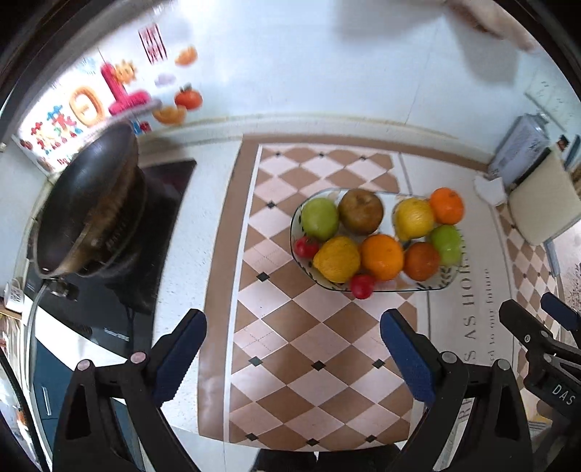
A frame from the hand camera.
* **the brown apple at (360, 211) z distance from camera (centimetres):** 28.0
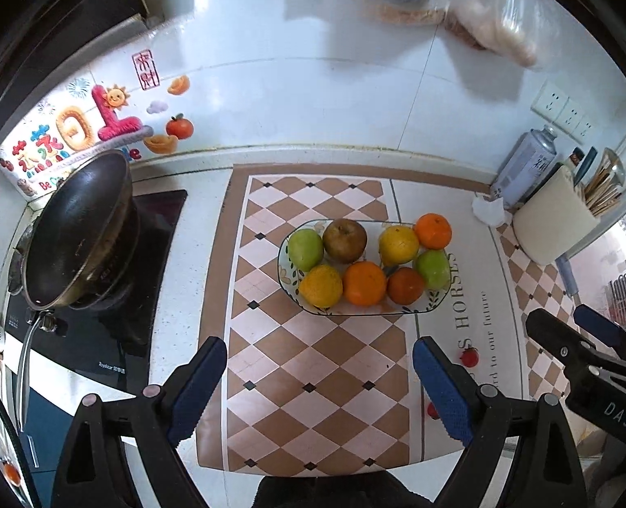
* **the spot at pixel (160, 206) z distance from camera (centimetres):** 45.3
